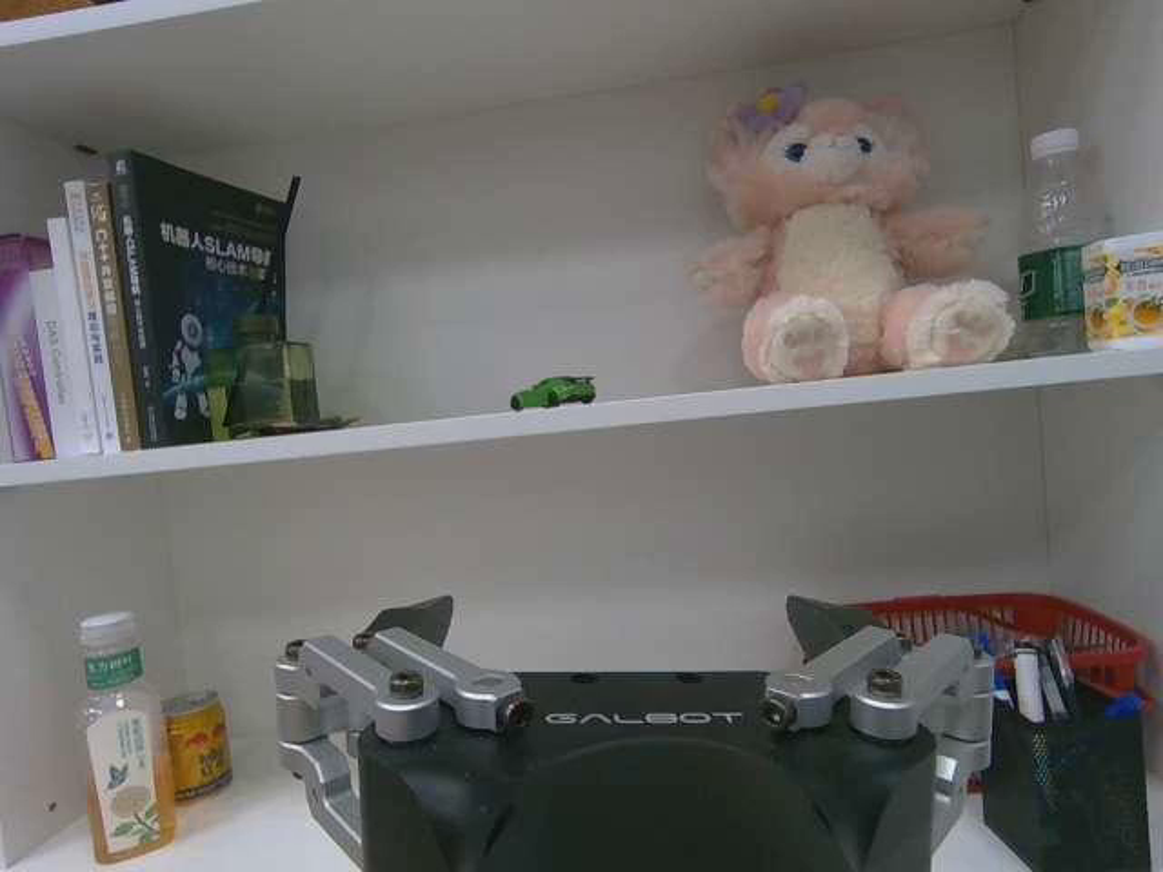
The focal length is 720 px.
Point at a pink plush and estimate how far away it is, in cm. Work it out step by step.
Position in the image: (833, 267)
Edge pixels: (720, 242), (977, 215)
Apparent size = √((977 - 720)² + (242 - 215)²) = 258 px
Physical size ≈ 21.0 cm
Distance from the camera = focal length · physical size / apparent size = 720 · 21.0 / 258 = 58.6 cm
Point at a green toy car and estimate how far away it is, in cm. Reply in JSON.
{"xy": [564, 389], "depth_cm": 55.8}
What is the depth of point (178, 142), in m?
0.760
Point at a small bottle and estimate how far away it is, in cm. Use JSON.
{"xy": [128, 749], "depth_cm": 59.9}
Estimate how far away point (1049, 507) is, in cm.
69.9
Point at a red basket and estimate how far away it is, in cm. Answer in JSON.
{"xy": [971, 616], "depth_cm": 71.0}
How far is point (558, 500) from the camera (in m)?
0.768
